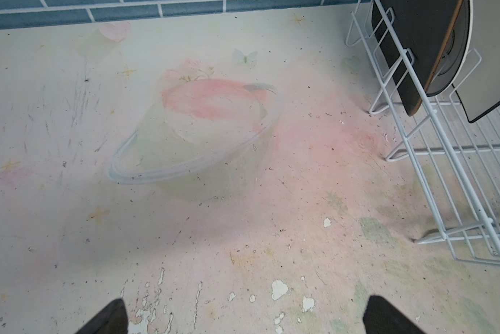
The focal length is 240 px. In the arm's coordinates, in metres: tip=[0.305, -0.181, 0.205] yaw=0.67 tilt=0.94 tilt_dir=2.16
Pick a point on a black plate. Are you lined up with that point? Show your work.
Black plate: at (422, 11)
Where the gripper would land if lowered straight down: (223, 303)
Error right in the image: about 0.207 m
Error up in the image: about 0.266 m
Image right, in the arm's axes = (cos(yaw), sin(yaw)) = (cos(0.67), sin(0.67)) = (0.784, 0.621)
Image up, in the arm's axes = (-sin(yaw), cos(yaw)) = (-0.621, 0.784)
Move = error right * image right + error up * image up = 0.207 * (0.784, 0.621) + 0.266 * (-0.621, 0.784) = (-0.003, 0.337) m
Goal = tip + move = (0.305, -0.181) + (-0.003, 0.337) = (0.302, 0.156) m
Length of the move = sqrt((-0.003)^2 + 0.337^2) = 0.337 m
Lined up (within 0.02 m)? 0.337 >= 0.02, so no
